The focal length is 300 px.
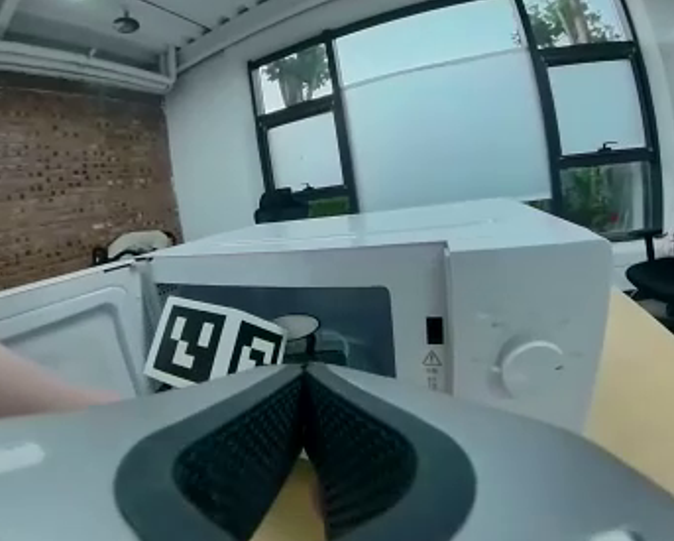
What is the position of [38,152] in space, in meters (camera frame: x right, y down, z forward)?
(-2.542, -0.923, 1.683)

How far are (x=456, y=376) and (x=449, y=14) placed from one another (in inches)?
110.54

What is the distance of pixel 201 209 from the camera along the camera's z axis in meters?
3.043

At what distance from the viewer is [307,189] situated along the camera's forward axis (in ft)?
9.002

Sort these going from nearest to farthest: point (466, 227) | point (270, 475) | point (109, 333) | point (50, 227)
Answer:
point (270, 475), point (466, 227), point (109, 333), point (50, 227)

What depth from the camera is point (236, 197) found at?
113.03 inches

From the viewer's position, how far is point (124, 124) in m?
2.387

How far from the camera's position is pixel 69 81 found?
69.73 inches

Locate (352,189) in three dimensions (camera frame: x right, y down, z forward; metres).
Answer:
(0.146, -0.712, 2.565)

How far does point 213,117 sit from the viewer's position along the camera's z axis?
2669 mm

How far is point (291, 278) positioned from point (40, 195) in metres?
2.953

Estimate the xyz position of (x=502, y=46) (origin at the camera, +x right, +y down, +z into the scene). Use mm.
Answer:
(1341, -1690, 1784)

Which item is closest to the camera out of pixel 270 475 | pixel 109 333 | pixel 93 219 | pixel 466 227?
pixel 270 475

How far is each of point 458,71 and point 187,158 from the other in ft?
9.335

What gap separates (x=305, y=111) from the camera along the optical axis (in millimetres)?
2518

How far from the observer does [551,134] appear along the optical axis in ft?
6.098

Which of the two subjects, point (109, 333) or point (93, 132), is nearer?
point (109, 333)

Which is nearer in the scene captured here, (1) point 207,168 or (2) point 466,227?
(2) point 466,227

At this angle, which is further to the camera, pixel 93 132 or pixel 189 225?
pixel 189 225

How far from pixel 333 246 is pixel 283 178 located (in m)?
2.786

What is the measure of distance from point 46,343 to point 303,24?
2931mm

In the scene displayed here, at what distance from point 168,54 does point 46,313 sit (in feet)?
11.363

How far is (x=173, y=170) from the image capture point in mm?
2995
